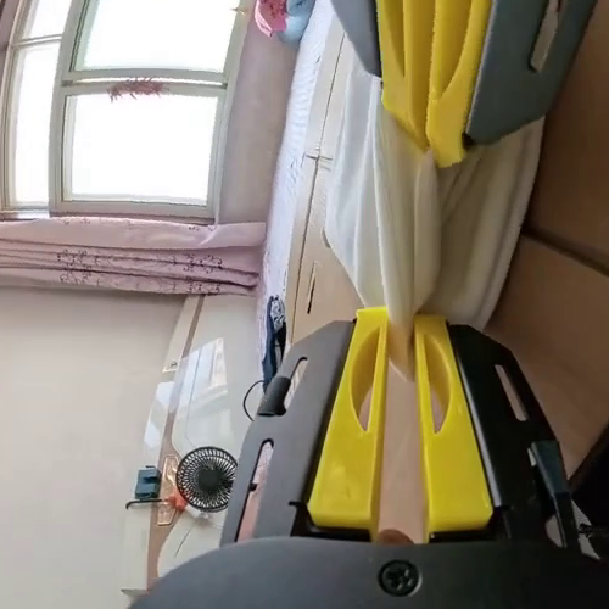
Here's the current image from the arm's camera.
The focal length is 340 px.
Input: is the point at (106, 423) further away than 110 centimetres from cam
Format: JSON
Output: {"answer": true}
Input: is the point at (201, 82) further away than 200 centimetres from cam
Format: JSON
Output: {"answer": true}
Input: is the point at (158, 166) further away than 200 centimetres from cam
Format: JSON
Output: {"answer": true}
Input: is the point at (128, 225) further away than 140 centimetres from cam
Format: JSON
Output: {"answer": true}
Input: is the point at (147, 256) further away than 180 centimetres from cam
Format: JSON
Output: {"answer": true}
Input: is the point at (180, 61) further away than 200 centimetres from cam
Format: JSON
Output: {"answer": true}
